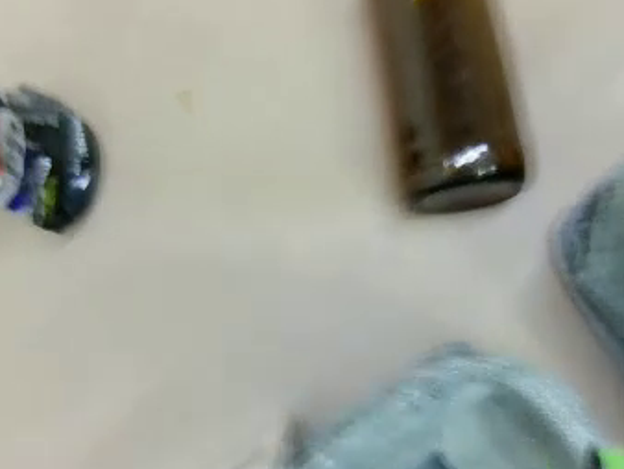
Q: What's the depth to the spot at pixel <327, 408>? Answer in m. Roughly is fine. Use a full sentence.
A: In this image, the depth of the spot at pixel <327, 408> is roughly 0.29 m.
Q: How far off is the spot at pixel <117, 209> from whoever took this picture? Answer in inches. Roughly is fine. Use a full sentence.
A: The spot at pixel <117, 209> sits 12 in from the camera.
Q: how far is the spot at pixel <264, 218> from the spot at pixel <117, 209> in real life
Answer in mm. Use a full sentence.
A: The real-world distance between the spot at pixel <117, 209> and the spot at pixel <264, 218> is approximately 74 mm.
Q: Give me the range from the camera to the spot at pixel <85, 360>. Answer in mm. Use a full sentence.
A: From the viewpoint of this photo, the spot at pixel <85, 360> is 307 mm away.
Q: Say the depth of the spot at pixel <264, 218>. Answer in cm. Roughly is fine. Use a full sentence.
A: From the viewpoint of this photo, the spot at pixel <264, 218> is 31 cm away.
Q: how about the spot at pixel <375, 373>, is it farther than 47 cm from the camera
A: No
